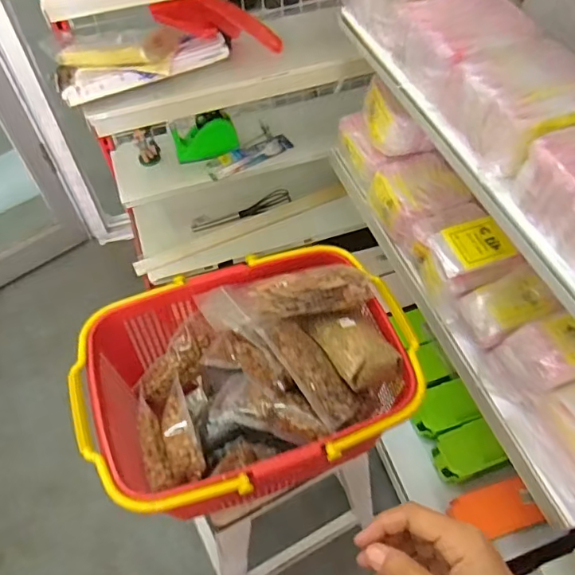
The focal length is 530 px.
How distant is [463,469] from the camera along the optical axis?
122.2 cm

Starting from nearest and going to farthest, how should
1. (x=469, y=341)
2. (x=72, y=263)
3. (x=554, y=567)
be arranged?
(x=469, y=341), (x=554, y=567), (x=72, y=263)

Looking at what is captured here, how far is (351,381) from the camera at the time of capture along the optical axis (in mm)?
648

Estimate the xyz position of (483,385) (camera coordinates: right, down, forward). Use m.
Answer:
(0.341, 0.169, 0.910)

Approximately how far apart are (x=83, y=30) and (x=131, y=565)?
1.301 metres

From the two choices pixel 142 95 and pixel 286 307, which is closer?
pixel 286 307

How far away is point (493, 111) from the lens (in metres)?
0.695

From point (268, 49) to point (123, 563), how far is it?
1.302 meters

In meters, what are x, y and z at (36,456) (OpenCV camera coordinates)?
(-0.679, 0.458, 1.439)

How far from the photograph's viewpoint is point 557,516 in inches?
31.19

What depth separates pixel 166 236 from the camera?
1.636m

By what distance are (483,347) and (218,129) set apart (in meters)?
0.930

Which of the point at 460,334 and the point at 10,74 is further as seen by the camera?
the point at 10,74

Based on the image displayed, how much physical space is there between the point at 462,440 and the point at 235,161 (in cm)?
93.3

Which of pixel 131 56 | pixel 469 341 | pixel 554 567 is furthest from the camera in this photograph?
pixel 131 56

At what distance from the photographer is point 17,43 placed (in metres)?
1.356

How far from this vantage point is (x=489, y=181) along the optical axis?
0.713m

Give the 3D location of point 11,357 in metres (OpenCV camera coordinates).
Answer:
(-0.813, 0.206, 1.580)

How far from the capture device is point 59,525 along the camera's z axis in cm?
133.1

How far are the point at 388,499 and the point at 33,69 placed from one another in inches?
56.59

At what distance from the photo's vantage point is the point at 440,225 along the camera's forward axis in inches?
38.84

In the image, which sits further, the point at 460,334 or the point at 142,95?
the point at 142,95

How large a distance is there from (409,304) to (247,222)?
68.2cm
